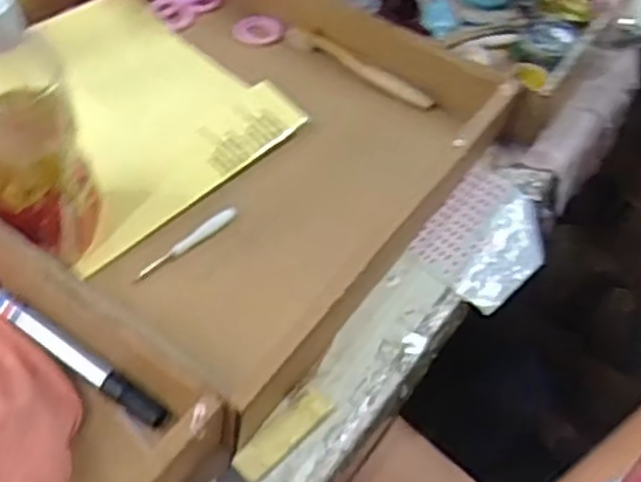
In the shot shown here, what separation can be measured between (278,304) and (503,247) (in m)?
0.170

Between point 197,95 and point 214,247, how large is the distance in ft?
0.494

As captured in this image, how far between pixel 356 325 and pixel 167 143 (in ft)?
0.639

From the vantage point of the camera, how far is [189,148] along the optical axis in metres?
0.571

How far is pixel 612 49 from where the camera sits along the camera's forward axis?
64.7 cm

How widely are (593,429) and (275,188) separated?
2.787 ft

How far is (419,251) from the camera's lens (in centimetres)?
55.4

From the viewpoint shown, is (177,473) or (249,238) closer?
(177,473)

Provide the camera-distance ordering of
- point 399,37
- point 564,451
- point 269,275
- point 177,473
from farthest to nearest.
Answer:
point 564,451, point 399,37, point 269,275, point 177,473

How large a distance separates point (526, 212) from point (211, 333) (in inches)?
9.91

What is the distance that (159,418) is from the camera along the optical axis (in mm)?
436

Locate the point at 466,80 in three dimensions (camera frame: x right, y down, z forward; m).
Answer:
(0.110, -0.123, 0.609)

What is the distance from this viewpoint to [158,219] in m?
0.531

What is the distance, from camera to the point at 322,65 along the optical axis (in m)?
0.657

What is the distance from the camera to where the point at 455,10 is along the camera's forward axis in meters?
0.726

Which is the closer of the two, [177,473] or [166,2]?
[177,473]

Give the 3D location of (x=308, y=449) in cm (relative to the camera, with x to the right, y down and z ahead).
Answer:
(-0.8, 12.0, 45.3)

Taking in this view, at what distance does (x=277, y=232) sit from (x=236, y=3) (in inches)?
10.16

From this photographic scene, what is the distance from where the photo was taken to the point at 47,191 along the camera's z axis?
44.6 centimetres

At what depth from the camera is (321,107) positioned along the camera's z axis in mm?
620

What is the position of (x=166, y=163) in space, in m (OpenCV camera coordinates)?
(-0.112, -0.056, 0.559)

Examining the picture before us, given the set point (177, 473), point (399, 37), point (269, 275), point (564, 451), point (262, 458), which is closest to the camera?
point (177, 473)

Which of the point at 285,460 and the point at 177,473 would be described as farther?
the point at 285,460
